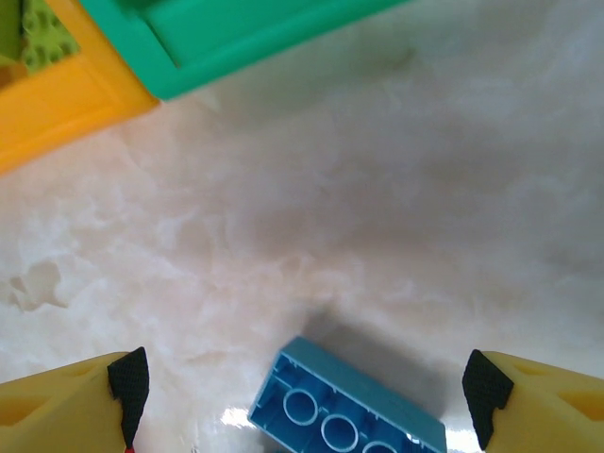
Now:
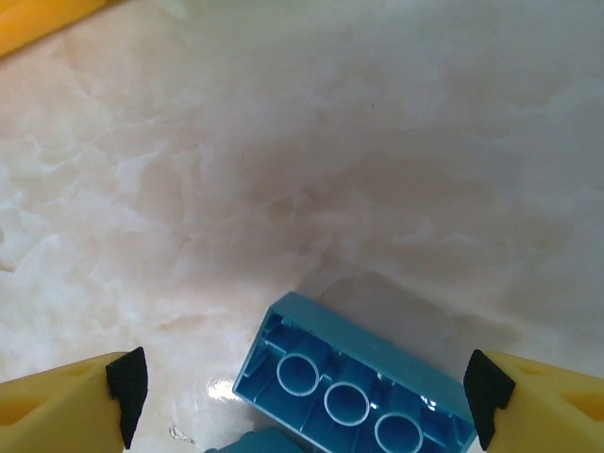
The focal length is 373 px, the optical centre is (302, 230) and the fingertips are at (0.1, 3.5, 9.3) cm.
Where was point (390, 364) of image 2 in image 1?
[376, 402]
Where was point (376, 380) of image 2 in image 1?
[366, 414]
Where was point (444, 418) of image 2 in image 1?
[418, 449]
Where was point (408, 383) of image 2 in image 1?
[390, 418]
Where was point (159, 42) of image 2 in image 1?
[197, 128]
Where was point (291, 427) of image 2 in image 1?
[294, 450]
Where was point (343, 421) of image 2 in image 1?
[337, 447]
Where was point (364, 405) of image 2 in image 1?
[354, 435]
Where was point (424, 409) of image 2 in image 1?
[404, 440]
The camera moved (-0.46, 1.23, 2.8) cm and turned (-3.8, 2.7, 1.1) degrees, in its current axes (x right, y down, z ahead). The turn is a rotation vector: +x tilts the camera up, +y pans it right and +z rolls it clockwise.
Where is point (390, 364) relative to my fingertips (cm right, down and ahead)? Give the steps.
Match in image 1: (376, 402)
Lens distortion: small
Corrected for the turn = (376, 402) rotated by (3.8, -2.7, -1.1) degrees = (359, 370)
Shift in x = 359 - 390 = -31 px
Pixels from centre = 359 - 302 = 57 px
Depth = (focal length * move right - pixels from centre * move ahead) / shift = (373 * (-0.46) - 57 * 2.8) / (-31) = (-171.58 - 159.6) / (-31) = -331.18 / (-31) = 10.7 cm
Right of the camera = (x - centre x) * depth / focal length = (390 - 302) * 10.7 / 373 = 2.5 cm
Down from the camera = (y - centre y) * depth / focal length = (364 - 230) * 10.7 / 373 = 3.8 cm
Offset = (right, down, depth) - fingertips = (2.5, 3.8, 10.7) - (0.1, 3.5, 9.3) = (2.4, 0.3, 1.4) cm
Between the fingers? maybe
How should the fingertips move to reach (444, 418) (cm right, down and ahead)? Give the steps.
Match in image 1: (418, 449)
Lens distortion: small
Corrected for the turn = (418, 449) rotated by (3.8, -2.7, -1.1) degrees = (399, 412)
Shift in x = 399 - 444 = -45 px
Pixels from centre = 399 - 302 = 97 px
Depth = (focal length * move right - pixels from centre * move ahead) / shift = (373 * (-0.46) - 97 * 2.8) / (-45) = (-171.58 - 271.6) / (-45) = -443.18 / (-45) = 9.8 cm
Right of the camera = (x - centre x) * depth / focal length = (444 - 302) * 9.8 / 373 = 3.7 cm
Down from the camera = (y - centre y) * depth / focal length = (418 - 230) * 9.8 / 373 = 4.9 cm
Offset = (right, down, depth) - fingertips = (3.7, 4.9, 9.8) - (0.1, 3.5, 9.3) = (3.6, 1.4, 0.5) cm
Between the fingers? maybe
